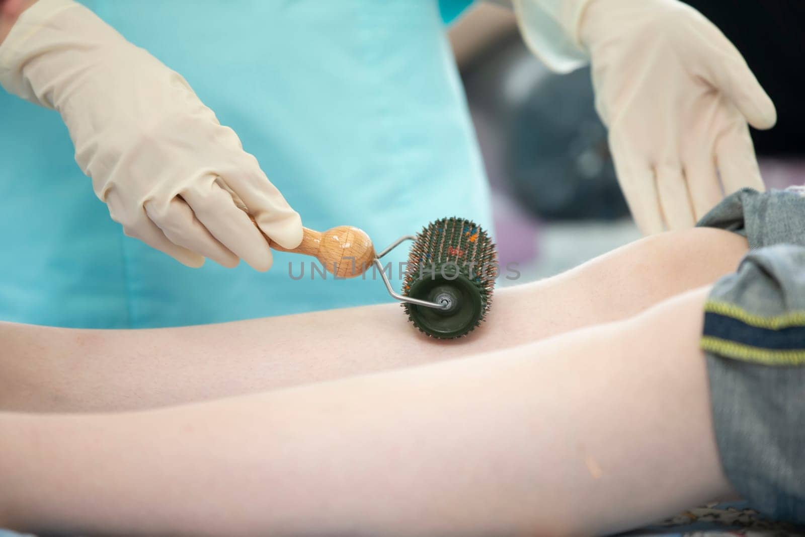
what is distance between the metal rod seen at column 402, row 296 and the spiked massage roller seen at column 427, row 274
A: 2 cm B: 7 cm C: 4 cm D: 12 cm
A
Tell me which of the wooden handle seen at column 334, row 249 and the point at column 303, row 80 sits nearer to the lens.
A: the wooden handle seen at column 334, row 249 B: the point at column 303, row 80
A
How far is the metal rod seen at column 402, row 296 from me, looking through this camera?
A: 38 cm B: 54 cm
B
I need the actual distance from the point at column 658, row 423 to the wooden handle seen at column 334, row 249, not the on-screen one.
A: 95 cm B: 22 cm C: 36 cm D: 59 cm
B
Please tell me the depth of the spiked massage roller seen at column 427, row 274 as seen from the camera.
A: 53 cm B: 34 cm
A
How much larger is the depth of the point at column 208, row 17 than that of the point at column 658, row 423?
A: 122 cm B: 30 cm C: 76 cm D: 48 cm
B
